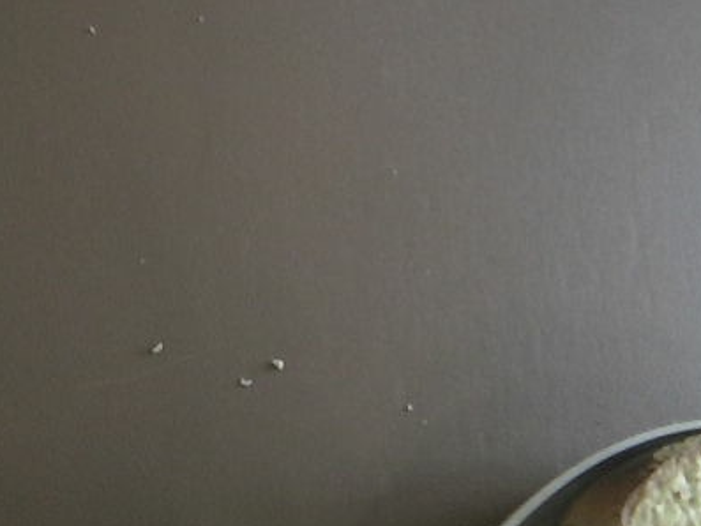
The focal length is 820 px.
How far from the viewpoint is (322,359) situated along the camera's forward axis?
0.194 m

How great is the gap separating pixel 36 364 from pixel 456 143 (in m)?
0.118

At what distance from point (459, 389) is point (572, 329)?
1.49 inches

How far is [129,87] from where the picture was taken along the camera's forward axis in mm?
194

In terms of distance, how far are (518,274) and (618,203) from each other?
41 mm

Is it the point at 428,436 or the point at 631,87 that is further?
the point at 631,87

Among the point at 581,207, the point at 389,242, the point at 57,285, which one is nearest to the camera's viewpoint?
the point at 57,285

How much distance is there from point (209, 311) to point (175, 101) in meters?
0.051

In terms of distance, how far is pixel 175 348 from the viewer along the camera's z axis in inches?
7.24

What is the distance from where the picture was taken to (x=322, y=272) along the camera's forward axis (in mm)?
199

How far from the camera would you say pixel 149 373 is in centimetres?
18.1

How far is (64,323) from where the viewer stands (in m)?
0.178

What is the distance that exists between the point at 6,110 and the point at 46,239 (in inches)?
1.20

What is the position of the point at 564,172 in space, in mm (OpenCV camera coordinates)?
(59, -25, 229)

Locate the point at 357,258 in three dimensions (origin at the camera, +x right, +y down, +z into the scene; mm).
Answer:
(2, -1, 203)

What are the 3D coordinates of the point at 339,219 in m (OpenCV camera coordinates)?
(-0.003, -0.011, 0.204)

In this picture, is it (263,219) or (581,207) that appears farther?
(581,207)

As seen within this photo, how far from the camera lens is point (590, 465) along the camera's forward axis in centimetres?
17.9

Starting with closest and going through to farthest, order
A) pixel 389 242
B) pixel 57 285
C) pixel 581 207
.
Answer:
pixel 57 285 → pixel 389 242 → pixel 581 207

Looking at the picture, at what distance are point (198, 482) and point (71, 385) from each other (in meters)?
0.034

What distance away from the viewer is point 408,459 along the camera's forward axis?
0.641ft

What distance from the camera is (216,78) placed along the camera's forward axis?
0.201 m
